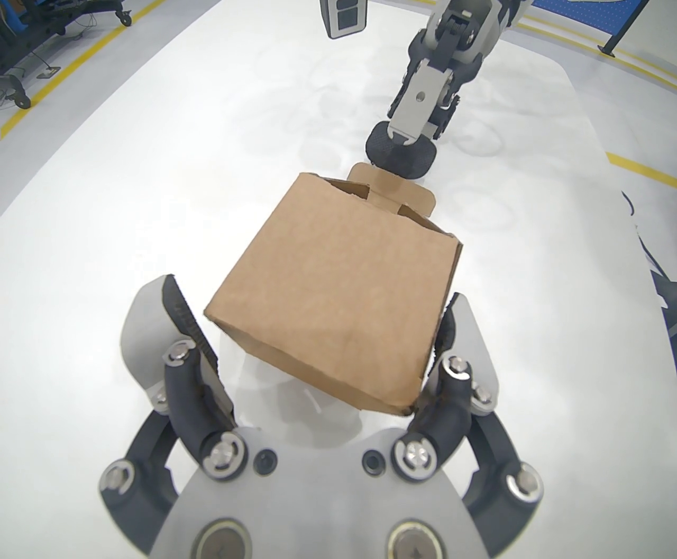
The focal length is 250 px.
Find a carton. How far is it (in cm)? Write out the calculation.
Pixel: (338, 297)
Endpoints: (259, 232), (439, 322)
Size in the image = √((439 − 259)² + (322 − 232)²) = 201 px
Actual size ≈ 8.1 cm
Depth = focal length × actual size ÷ size in the image = 250 × 8.1 ÷ 201 = 10.1 cm
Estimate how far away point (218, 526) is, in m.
0.047
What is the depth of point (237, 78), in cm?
28.3
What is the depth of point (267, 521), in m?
0.048
